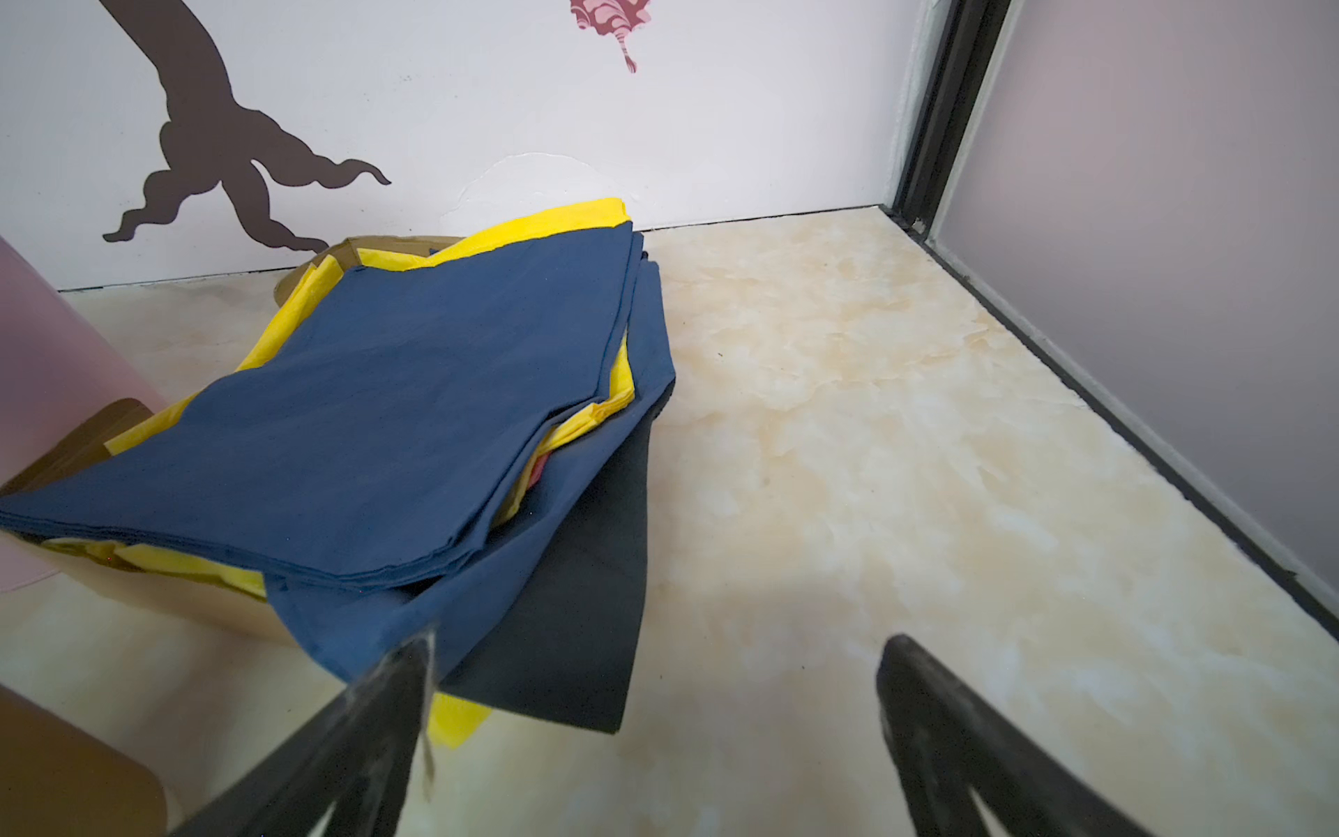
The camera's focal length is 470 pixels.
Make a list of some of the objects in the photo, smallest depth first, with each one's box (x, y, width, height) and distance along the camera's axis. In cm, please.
1. dark blue fabric bag: [266, 261, 409, 418], 11.5 cm
2. dark blue fabric bag: [0, 223, 647, 366], 18.2 cm

